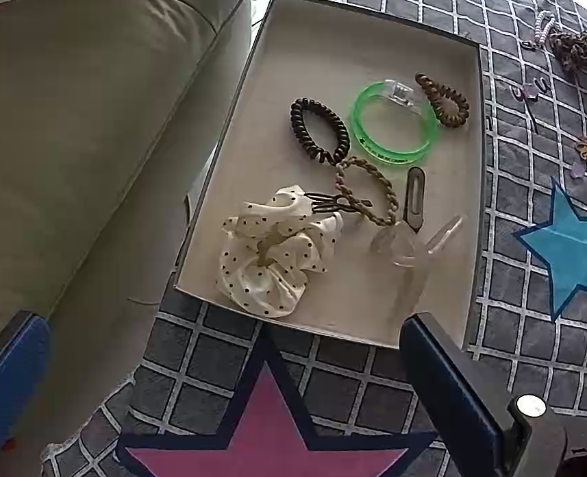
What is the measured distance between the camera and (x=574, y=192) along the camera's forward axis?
14.24 inches

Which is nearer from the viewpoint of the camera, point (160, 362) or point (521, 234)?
point (160, 362)

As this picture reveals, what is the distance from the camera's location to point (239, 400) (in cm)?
29.1

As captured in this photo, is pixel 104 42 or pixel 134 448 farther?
pixel 104 42

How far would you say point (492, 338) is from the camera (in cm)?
31.4

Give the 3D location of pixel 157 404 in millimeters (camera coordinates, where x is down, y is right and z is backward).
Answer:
(125, -96, -285)

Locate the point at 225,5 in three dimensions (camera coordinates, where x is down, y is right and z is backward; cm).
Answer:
(-33.8, -9.0, -54.5)

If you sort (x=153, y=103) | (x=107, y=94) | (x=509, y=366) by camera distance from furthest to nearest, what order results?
(x=153, y=103), (x=107, y=94), (x=509, y=366)

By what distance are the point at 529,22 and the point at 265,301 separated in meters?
0.478

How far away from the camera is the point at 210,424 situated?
0.933 feet

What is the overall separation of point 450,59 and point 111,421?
1.526 ft

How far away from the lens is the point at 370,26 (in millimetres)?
370

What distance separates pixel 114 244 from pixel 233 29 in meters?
0.381

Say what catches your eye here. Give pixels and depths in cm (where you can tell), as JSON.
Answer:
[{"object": "polka-dot scrunchie", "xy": [279, 253], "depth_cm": 29.1}, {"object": "shallow white box", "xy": [357, 27], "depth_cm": 37.2}, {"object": "beige sofa", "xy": [15, 137], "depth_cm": 43.1}, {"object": "green bangle", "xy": [393, 127]}]

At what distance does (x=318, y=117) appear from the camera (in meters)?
0.354

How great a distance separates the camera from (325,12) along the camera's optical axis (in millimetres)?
367

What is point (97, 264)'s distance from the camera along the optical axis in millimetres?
522

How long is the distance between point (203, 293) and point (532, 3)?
555mm
